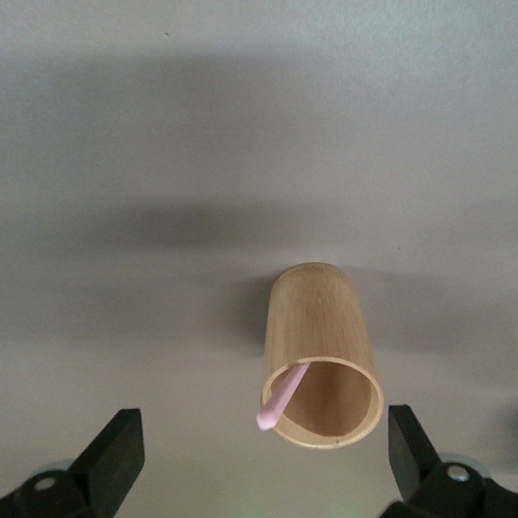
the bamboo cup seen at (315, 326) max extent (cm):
14
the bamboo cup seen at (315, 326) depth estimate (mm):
281
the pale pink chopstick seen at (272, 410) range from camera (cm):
26
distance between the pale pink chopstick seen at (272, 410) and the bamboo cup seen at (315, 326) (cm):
6
